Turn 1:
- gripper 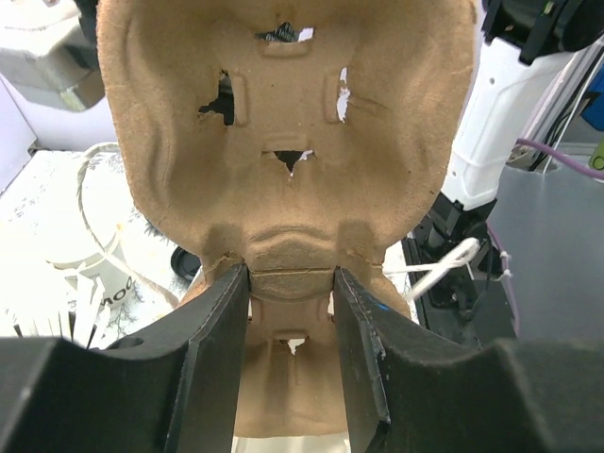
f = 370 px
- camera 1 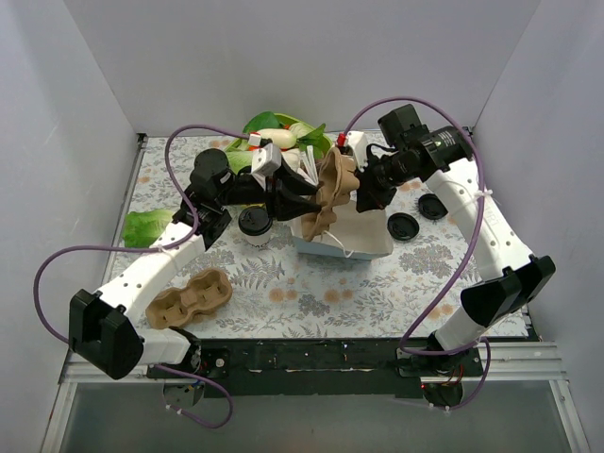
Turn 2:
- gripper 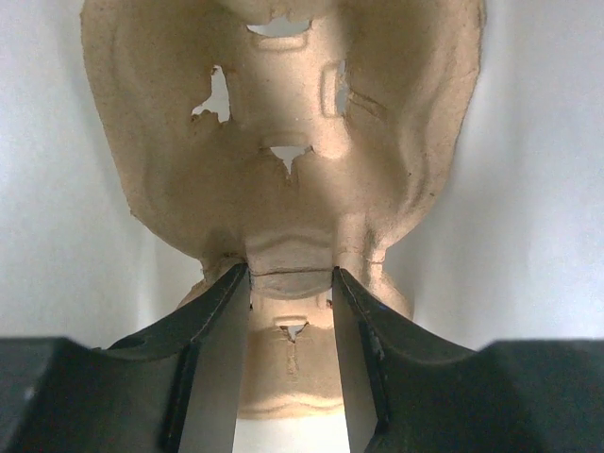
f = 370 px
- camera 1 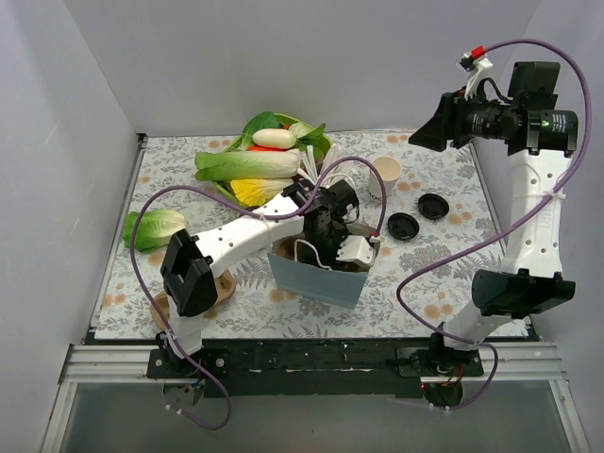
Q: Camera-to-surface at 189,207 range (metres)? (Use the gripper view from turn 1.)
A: 0.132m.
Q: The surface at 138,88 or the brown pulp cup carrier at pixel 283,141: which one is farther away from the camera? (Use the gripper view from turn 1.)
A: The brown pulp cup carrier at pixel 283,141.
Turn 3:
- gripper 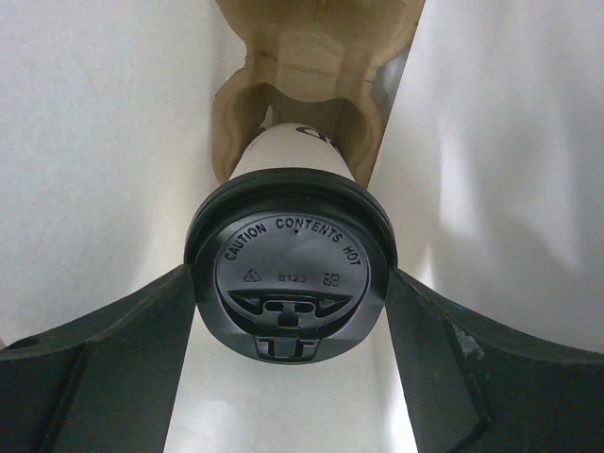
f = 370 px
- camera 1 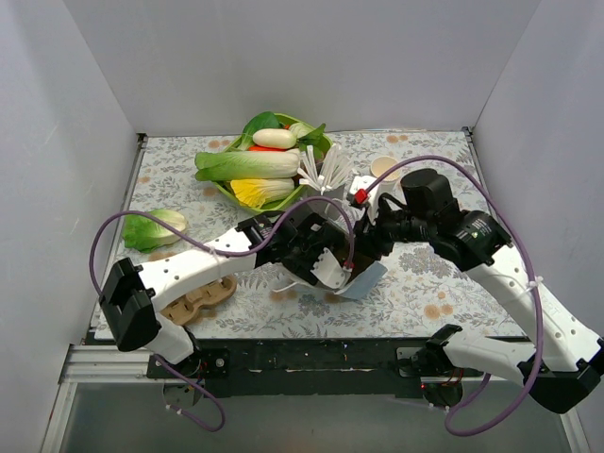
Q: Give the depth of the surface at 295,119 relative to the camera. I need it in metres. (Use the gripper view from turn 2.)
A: 0.140m.
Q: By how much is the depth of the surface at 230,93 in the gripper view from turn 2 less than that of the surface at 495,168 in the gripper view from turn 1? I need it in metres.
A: 0.290m.
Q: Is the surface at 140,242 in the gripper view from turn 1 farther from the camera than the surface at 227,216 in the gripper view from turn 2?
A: Yes.
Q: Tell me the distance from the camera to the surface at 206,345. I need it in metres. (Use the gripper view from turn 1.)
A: 0.079m.
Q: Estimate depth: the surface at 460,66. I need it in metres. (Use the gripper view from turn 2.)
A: 0.104m.
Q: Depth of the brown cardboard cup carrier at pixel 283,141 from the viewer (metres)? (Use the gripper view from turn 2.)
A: 0.144m.
